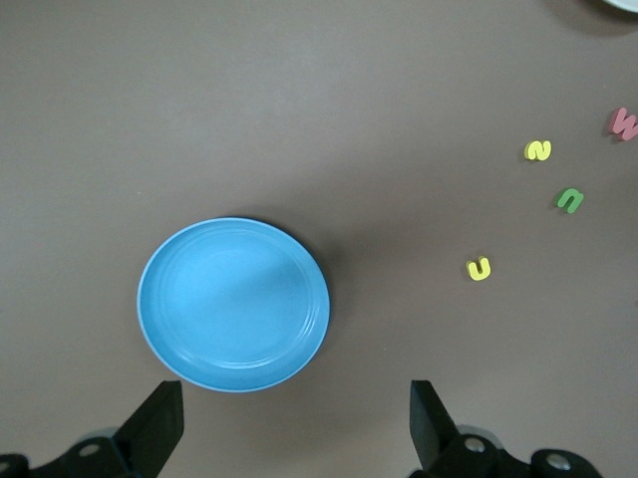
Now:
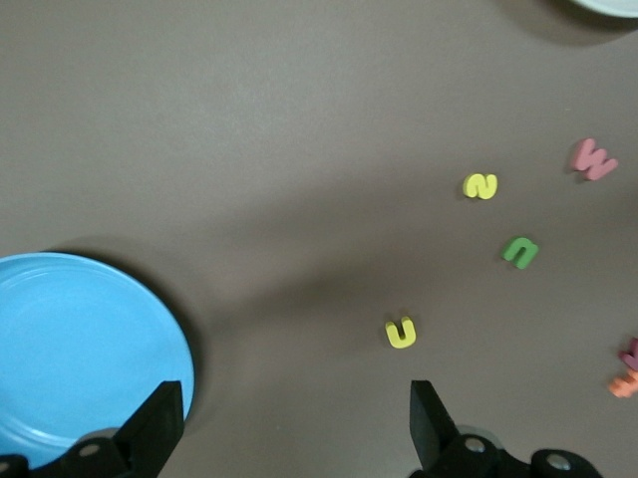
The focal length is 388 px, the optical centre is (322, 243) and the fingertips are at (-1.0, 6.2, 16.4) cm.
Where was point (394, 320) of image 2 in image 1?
[473, 259]
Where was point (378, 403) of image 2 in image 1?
[462, 325]
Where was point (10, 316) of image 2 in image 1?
[191, 268]
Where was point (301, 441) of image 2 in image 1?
[403, 359]
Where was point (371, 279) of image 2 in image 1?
[455, 227]
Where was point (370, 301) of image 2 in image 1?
[455, 244]
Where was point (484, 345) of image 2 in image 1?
[543, 275]
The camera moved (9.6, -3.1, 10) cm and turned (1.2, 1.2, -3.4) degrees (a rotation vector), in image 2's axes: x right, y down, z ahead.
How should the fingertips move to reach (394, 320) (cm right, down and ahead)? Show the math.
Match in image 1: (473, 259)
Lens distortion: small
Without the rotation = (473, 259) rotated by (-1.2, -1.2, 3.4) degrees = (462, 276)
Shift in x = 462 - 394 = 68 px
Pixels from centre = 462 - 322 = 140 px
Depth = (focal length * move right - pixels from centre * move ahead) / shift = (388 * 9.6 - 140 * 10) / 68 = (3724.8 - 1400) / 68 = 2324.8 / 68 = 34.2 cm
Right of the camera = (x - centre x) * depth / focal length = (394 - 322) * 34.2 / 388 = 6.3 cm
Down from the camera = (y - centre y) * depth / focal length = (320 - 243) * 34.2 / 388 = 6.8 cm
Offset = (right, down, depth) - fingertips = (6.3, 6.8, 34.2) - (-1.0, 6.2, 16.4) = (7.3, 0.6, 17.8) cm
Between the fingers? no
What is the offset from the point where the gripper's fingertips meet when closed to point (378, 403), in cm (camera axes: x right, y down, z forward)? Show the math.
Match in image 1: (462, 325)
Lens distortion: small
Without the rotation = (462, 325) rotated by (-1.2, -1.2, 3.4) degrees = (448, 341)
Shift in x = 448 - 378 = 70 px
Pixels from centre = 448 - 322 = 126 px
Depth = (focal length * move right - pixels from centre * move ahead) / shift = (388 * 9.6 - 126 * 10) / 70 = (3724.8 - 1260) / 70 = 2464.8 / 70 = 35.2 cm
Right of the camera = (x - centre x) * depth / focal length = (378 - 322) * 35.2 / 388 = 5.1 cm
Down from the camera = (y - centre y) * depth / focal length = (403 - 243) * 35.2 / 388 = 14.5 cm
Offset = (right, down, depth) - fingertips = (5.1, 14.5, 35.2) - (-1.0, 6.2, 16.4) = (6.1, 8.3, 18.8) cm
Between the fingers? no
